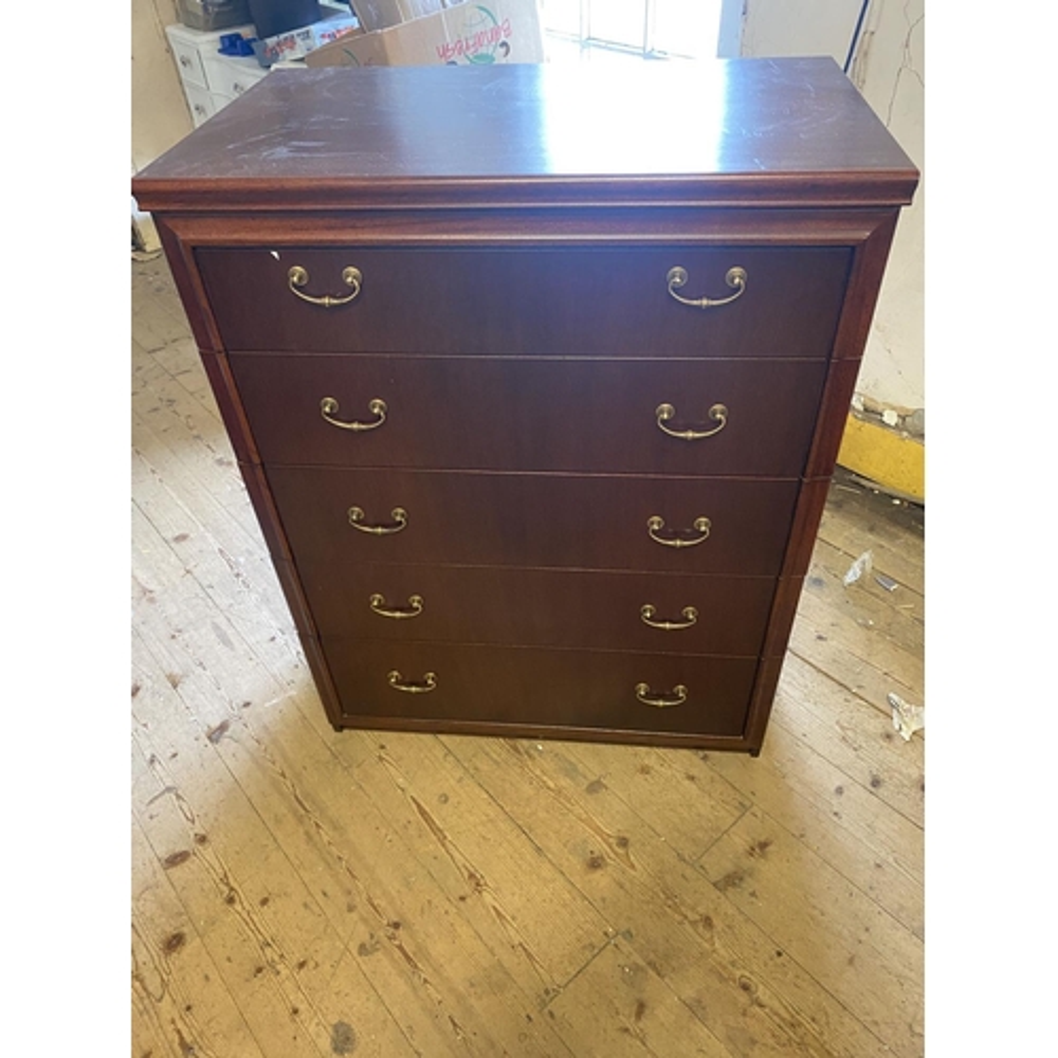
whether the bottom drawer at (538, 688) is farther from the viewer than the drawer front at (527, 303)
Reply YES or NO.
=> YES.
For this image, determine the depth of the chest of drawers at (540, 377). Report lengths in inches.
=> Maybe 52.0 inches.
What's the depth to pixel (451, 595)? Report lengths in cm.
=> The camera is 157.2 centimeters from pixel (451, 595).
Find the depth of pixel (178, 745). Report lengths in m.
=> Pixel (178, 745) sits about 1.815 meters away.
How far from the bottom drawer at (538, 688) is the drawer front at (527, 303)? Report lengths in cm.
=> It comes to 68.6 centimeters.
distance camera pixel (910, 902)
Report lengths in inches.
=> Close to 61.0 inches.
